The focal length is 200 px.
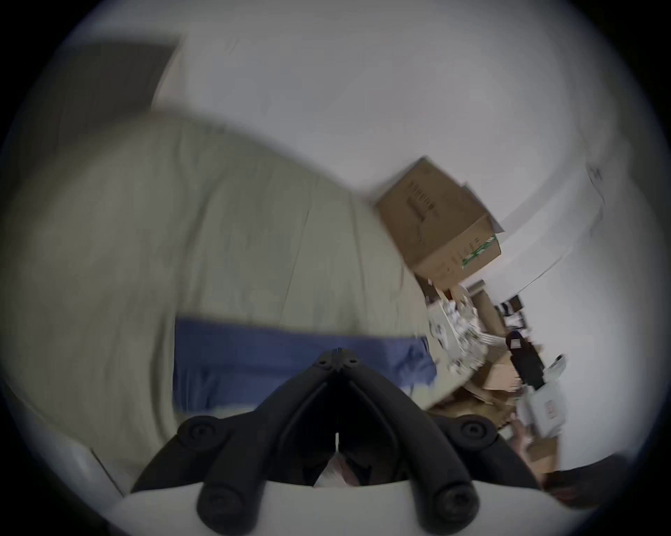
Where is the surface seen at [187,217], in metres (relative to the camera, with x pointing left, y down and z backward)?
(0.301, -0.104, -0.323)

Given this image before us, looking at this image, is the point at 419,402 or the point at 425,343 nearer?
the point at 419,402

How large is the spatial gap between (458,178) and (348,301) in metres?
1.387

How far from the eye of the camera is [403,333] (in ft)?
1.923

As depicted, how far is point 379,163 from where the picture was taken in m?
1.087

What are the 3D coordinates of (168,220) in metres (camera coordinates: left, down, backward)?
(0.323, -0.093, -0.287)

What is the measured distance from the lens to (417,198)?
104.9 centimetres

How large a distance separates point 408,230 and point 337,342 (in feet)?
2.768

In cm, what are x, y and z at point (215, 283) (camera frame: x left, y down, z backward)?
(20.2, 2.4, -29.4)

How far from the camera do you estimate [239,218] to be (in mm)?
422

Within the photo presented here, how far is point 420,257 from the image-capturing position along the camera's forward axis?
36.95 inches

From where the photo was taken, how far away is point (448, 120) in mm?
866

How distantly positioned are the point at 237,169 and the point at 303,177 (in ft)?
1.153

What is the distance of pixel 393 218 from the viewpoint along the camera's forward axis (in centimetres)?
115.4

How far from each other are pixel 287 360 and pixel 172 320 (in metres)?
0.189

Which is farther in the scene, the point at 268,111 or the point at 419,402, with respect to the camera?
the point at 268,111

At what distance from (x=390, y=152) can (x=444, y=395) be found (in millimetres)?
1259

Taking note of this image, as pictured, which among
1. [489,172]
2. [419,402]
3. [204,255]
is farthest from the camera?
[489,172]

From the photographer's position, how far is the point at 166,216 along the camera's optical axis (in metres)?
0.288

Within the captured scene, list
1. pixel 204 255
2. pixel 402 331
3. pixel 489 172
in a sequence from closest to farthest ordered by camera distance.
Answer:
pixel 204 255
pixel 402 331
pixel 489 172

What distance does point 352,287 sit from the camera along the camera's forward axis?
0.549m

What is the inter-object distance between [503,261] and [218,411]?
3413 mm

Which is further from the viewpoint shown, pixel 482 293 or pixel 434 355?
pixel 482 293
